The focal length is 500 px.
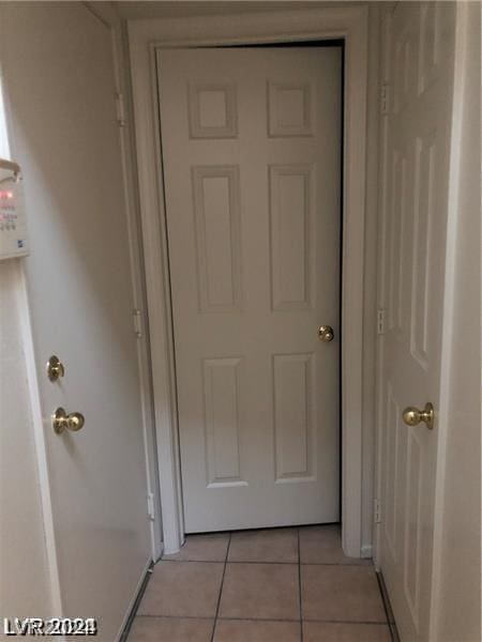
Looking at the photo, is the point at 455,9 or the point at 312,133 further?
the point at 312,133

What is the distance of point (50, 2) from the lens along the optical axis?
1.26m

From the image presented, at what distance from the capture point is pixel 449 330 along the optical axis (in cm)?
108

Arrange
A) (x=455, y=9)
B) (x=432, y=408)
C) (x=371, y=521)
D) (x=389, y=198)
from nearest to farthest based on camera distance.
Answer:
(x=455, y=9)
(x=432, y=408)
(x=389, y=198)
(x=371, y=521)

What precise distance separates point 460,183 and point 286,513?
1717 mm

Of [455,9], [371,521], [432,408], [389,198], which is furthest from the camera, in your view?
[371,521]

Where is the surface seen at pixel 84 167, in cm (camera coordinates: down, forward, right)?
(-45, 146, -46)

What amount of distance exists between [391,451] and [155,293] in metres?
1.04

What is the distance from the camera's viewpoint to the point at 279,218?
78.3 inches

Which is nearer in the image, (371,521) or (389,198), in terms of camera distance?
(389,198)

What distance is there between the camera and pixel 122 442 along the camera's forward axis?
5.77ft

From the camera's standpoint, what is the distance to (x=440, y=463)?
116 cm

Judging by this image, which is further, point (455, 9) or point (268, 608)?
point (268, 608)

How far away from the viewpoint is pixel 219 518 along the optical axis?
7.43 ft

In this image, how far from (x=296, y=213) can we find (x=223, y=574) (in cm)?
148

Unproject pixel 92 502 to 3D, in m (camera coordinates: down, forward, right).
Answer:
(0.54, 1.49, -0.44)

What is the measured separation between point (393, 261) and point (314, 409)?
801mm

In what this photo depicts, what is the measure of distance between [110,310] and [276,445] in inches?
38.9

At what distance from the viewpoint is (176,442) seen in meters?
2.14

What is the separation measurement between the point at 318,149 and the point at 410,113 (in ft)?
1.94

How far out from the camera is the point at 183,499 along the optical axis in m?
2.23

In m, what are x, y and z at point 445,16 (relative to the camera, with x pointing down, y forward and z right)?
(-0.66, 1.08, 0.44)

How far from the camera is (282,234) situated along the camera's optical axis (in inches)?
78.9
